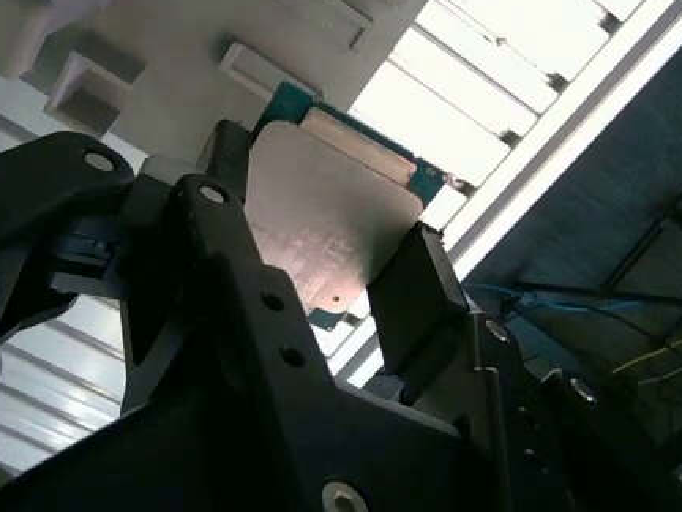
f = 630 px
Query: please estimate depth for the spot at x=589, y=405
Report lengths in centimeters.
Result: 11.1 centimeters
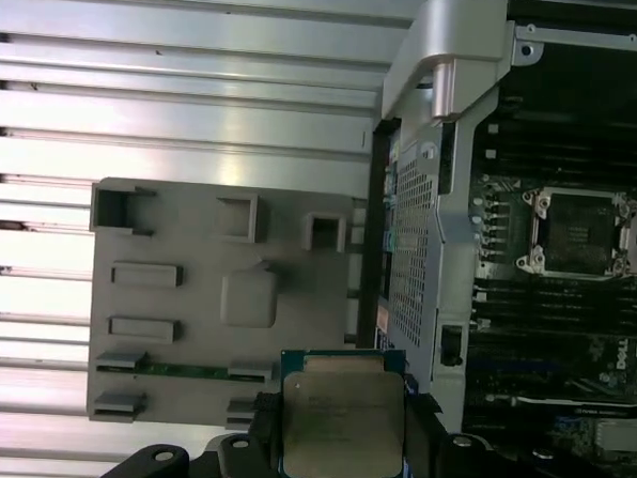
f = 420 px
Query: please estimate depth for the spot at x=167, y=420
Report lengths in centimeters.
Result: 36.2 centimeters
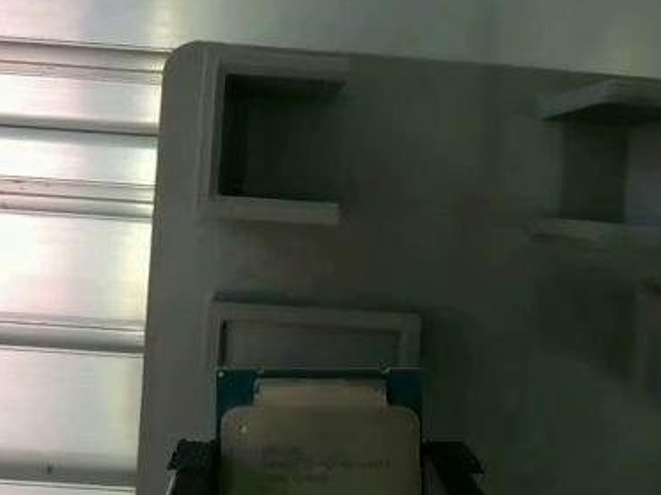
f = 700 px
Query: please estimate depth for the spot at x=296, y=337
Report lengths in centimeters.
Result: 18.9 centimeters
